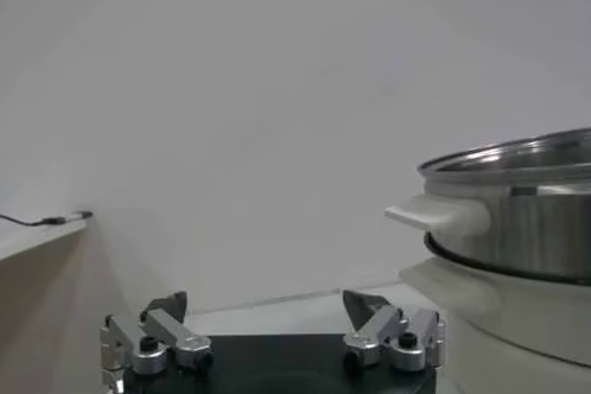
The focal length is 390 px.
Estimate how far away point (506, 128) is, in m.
0.614
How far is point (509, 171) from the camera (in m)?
0.247
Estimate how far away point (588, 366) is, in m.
0.239
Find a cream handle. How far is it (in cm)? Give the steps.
Pixel: (436, 214)
Opposite edges: (386, 208), (489, 222)
Size in the image = sqrt((489 - 386)^2 + (222 - 208)^2) = 104 px
Real size ≈ 8.0 cm
Depth = focal length * real size / size in the image = 390 * 8.0 / 104 = 30.0 cm
